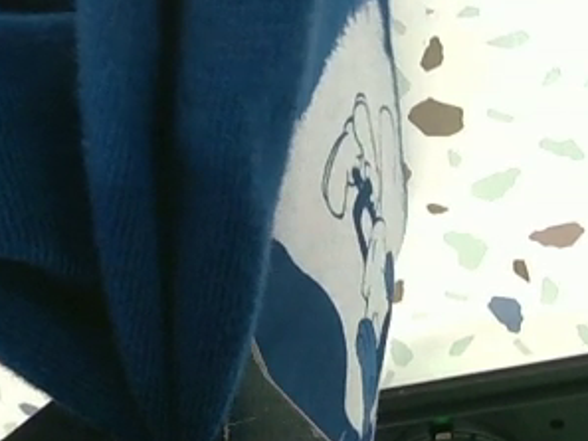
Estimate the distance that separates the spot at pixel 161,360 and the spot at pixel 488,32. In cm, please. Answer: 24 centimeters.
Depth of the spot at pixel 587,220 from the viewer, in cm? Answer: 32 centimeters.
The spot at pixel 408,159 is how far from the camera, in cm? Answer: 32 centimeters.
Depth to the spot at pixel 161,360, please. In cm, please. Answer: 8 centimeters.
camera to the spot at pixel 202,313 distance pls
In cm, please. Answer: 8 centimeters.
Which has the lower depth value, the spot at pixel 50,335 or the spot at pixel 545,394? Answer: The spot at pixel 50,335.
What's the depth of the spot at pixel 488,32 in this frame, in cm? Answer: 29 centimeters.
